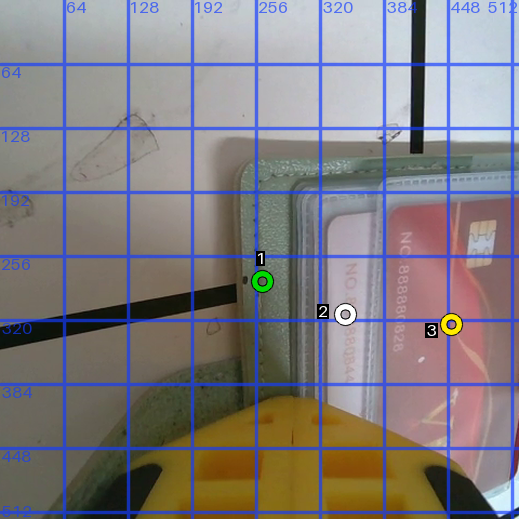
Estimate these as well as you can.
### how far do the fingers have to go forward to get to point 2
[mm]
That'd be 6 millimeters.

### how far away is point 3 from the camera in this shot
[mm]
Roughly 101 millimeters.

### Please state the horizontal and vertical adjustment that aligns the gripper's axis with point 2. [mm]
11 millimeters right and 23 millimeters up, then it's aligned.

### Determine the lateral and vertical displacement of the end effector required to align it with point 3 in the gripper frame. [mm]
38 millimeters right and 14 millimeters up to line up with point 3.

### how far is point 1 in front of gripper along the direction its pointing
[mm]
Point 1 is 5 millimeters ahead.

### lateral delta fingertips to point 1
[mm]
Maybe 6 millimeters left.

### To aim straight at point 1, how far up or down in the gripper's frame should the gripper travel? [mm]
I'd say 31 millimeters up.

